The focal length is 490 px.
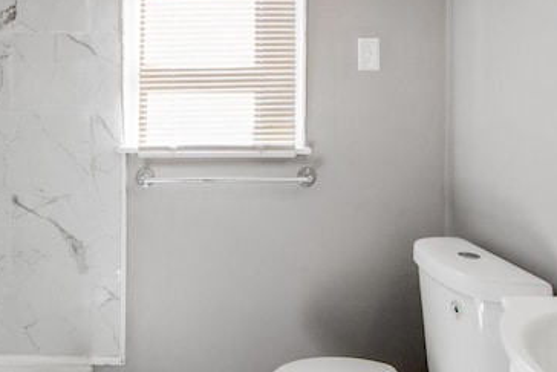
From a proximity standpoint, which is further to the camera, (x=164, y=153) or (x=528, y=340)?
(x=164, y=153)

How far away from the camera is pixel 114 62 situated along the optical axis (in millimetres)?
1665

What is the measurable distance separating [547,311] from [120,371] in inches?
55.2

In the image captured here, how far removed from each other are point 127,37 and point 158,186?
1.80 feet

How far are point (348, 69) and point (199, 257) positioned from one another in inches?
33.7

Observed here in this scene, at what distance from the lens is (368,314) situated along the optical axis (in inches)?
74.0

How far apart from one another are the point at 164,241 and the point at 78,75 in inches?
26.3

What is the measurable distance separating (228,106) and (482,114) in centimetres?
83

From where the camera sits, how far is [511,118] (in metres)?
1.53

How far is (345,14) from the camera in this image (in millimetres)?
1752

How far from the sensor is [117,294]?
1752 mm

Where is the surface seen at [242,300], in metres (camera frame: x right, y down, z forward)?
(-0.14, 0.41, 1.82)

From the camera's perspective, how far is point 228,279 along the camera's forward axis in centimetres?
181

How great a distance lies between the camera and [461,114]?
178cm

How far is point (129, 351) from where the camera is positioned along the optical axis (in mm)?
1789

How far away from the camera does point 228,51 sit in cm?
172

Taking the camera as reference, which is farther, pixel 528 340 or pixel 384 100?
pixel 384 100

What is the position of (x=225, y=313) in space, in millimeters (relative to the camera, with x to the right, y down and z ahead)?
(-198, 450, 1818)

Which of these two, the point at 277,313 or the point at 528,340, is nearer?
the point at 528,340

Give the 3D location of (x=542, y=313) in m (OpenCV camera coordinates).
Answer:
(0.44, 0.21, 0.95)

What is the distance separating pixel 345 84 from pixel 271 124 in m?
0.30
